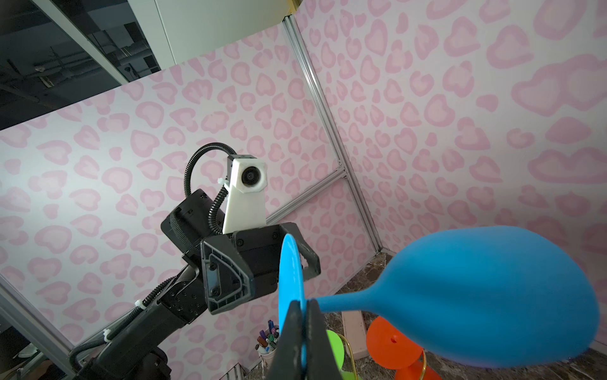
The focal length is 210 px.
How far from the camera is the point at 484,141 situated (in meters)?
0.453

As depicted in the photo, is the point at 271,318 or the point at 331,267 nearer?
the point at 271,318

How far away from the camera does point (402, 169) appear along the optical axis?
2.225 ft

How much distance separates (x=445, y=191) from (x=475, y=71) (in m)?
0.286

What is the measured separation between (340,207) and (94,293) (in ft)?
2.821

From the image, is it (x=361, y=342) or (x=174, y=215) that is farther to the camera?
(x=361, y=342)

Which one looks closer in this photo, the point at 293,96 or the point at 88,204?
the point at 88,204

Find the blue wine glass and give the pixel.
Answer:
(486,296)

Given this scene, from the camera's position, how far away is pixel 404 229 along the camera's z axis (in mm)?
801

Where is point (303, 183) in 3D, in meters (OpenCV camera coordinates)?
(0.009, -0.027, 0.849)

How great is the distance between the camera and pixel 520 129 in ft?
1.300

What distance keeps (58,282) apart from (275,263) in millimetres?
737

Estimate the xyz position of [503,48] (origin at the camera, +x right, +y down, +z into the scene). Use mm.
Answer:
(349, -231, 366)

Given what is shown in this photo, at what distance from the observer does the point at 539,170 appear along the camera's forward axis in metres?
0.401

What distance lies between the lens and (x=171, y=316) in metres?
0.306

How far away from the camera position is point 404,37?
49.0 cm

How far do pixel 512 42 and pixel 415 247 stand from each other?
0.444 m

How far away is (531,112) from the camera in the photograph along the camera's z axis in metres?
0.374
